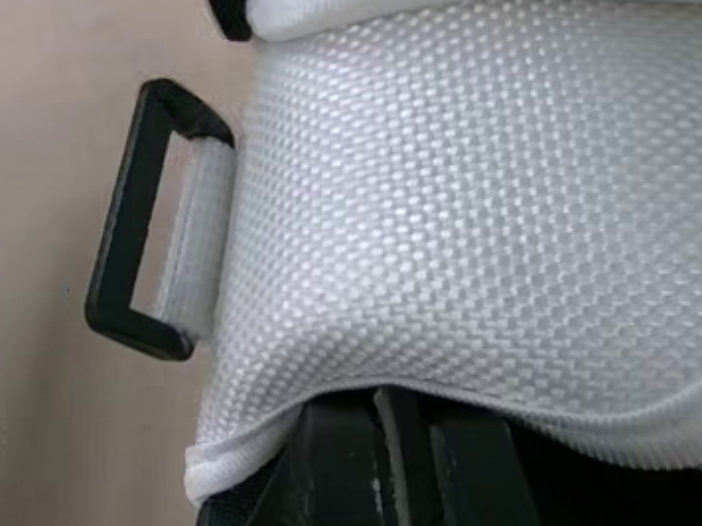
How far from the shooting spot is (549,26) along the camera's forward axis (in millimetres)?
79

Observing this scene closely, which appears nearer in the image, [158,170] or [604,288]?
[604,288]

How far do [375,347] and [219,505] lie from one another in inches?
1.36

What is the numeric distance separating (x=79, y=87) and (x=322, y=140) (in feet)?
0.51

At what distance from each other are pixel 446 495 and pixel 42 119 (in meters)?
0.19

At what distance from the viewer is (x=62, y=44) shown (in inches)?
9.26

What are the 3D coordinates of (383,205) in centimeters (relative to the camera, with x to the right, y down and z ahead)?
(0.3, -0.5, 7.5)

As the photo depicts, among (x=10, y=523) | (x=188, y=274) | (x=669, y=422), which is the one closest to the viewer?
(x=669, y=422)

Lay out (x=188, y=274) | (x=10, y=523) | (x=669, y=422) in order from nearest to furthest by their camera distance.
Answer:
(x=669, y=422) → (x=188, y=274) → (x=10, y=523)

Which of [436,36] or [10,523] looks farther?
[10,523]

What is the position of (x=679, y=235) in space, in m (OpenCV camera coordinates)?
(0.029, -0.002, 0.070)

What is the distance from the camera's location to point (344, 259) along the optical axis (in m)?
0.07

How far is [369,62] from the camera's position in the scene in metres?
0.08

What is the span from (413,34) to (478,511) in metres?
0.05

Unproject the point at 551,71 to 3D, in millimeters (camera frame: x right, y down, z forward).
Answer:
(19, -19, 78)

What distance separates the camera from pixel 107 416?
0.14m

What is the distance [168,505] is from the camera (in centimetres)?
12.4

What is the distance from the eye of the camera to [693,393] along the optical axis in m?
0.07

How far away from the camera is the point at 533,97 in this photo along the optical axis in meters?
0.08

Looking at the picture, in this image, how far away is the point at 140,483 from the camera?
128 mm

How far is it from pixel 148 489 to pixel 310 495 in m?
0.07

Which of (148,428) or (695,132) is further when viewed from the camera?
(148,428)

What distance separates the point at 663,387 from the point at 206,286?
5.2cm
